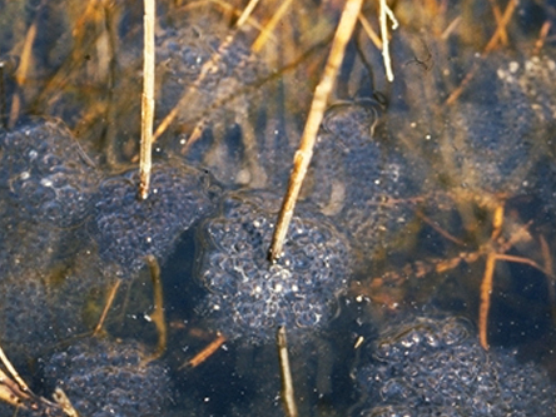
Query: How far from the camera would you say the gelatinous egg clump near (447, 401) is in centimetres? Roughly is fine. Number only.
Result: 61
